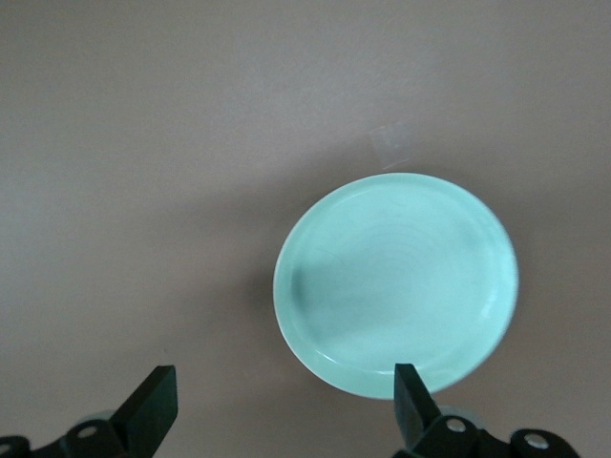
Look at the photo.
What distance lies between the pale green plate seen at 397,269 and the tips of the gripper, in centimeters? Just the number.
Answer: 15.5
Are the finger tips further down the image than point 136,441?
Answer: no
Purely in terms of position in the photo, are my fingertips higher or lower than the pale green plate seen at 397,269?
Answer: lower
